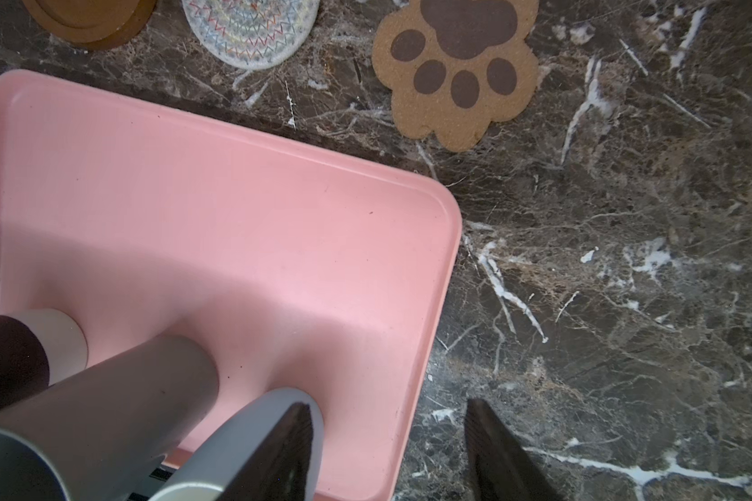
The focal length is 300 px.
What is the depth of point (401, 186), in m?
0.227
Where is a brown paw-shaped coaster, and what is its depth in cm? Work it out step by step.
Location: (453, 59)
Endpoints: (373, 64), (537, 64)
Span in the image = 537 - 373 = 164 px
Physical span ≈ 11.6 cm
Depth = focal length × physical span / span in the image = 300 × 11.6 / 164 = 21.2 cm
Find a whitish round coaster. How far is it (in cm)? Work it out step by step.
Location: (250, 18)
Endpoints: (189, 23), (313, 23)
Span in the image = 313 - 189 = 124 px
Physical span ≈ 9.3 cm
Depth = focal length × physical span / span in the image = 300 × 9.3 / 124 = 22.5 cm
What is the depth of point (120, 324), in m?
0.259
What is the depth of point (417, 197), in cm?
22.7
